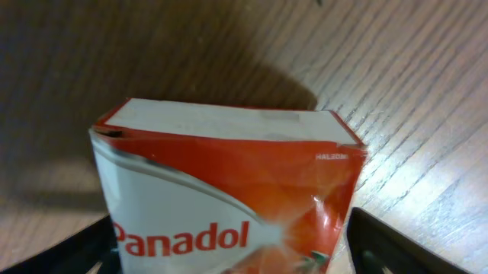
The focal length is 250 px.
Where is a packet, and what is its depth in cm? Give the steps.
Location: (227, 178)
Edge pixels: (102, 186), (354, 186)
Size in the image = 354 - 102 = 252 px
Actual size ≈ 6.4 cm
Distance from the camera = focal length * actual size / size in the image = 250 * 6.4 / 252 = 6.3 cm
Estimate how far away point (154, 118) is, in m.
0.066
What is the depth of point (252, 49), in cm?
8.0
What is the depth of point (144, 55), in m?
0.077
